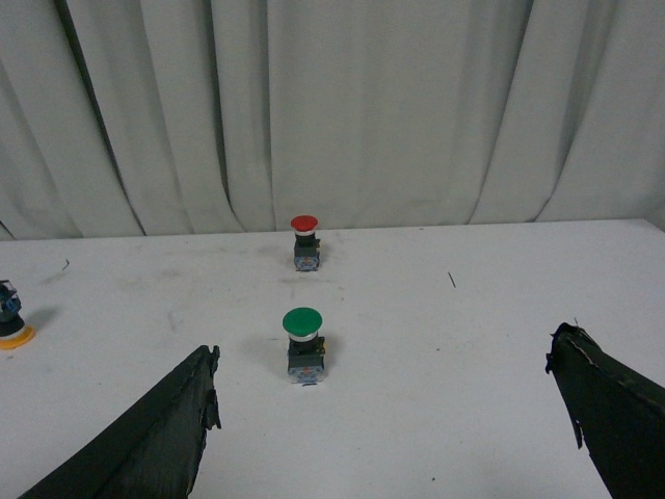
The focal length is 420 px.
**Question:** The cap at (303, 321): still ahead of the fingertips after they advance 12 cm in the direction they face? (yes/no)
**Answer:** yes

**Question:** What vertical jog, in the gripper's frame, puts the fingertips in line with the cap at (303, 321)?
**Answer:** 18.1 cm down

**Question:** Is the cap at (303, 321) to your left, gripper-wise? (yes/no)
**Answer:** yes

